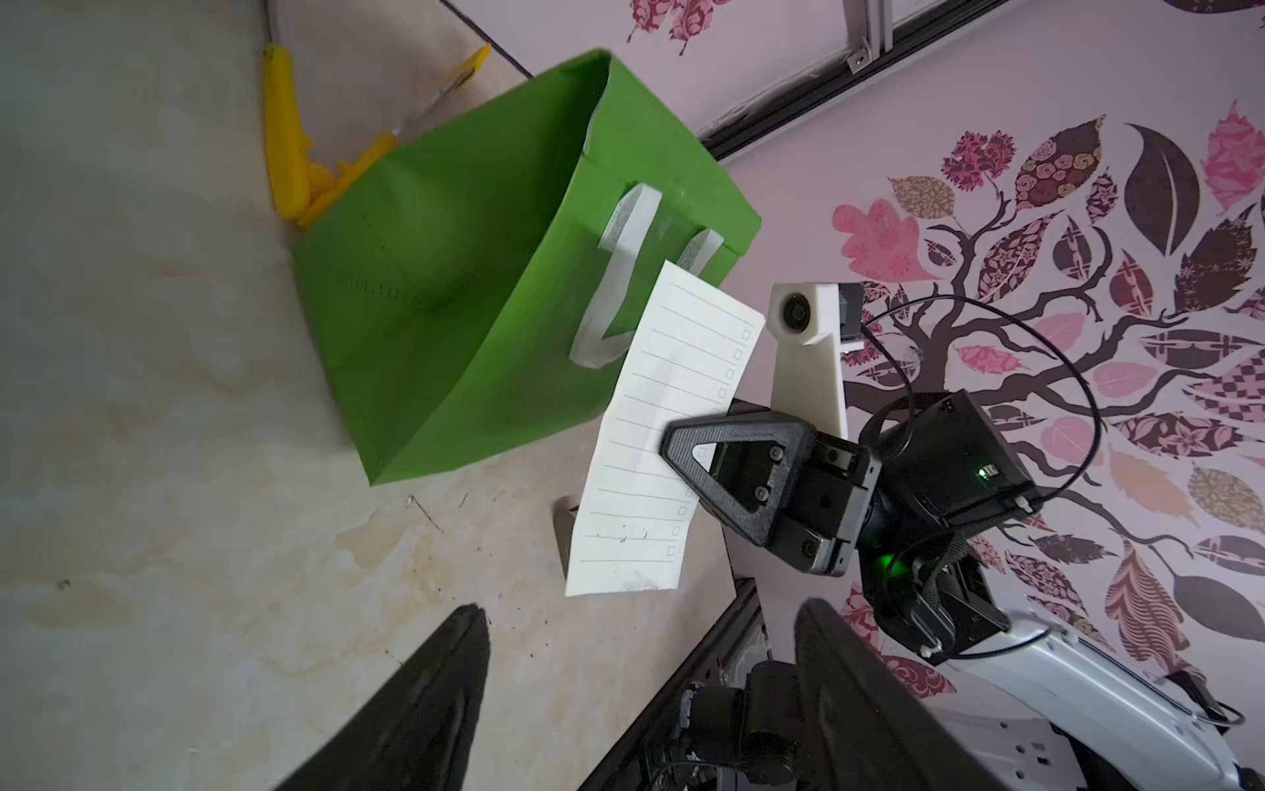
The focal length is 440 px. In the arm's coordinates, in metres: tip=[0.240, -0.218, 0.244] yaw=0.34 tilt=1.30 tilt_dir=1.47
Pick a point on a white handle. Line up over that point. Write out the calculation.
White handle: pixel (617, 287)
Where the gripper would land: (212, 669)
Gap right in the picture ≈ 0.060 m
Gap up in the picture ≈ 0.175 m
Picture right, in the arm's axes = (cos(yaw), sin(yaw)) = (cos(0.34), sin(0.34)) = (0.943, 0.333)
Picture up, in the arm's axes = (-sin(yaw), cos(yaw)) = (-0.333, 0.943)
Move = gap right × picture right + gap up × picture up = 0.060 × (0.943, 0.333) + 0.175 × (-0.333, 0.943) = (-0.002, 0.185) m
New position = tip + move = (0.240, -0.218) + (-0.002, 0.185) = (0.238, -0.033) m
Distance to move = √((-0.002)² + 0.185²) = 0.185 m
Lined up to begin with (within 0.02 m)? 0.185 ≥ 0.02, so no
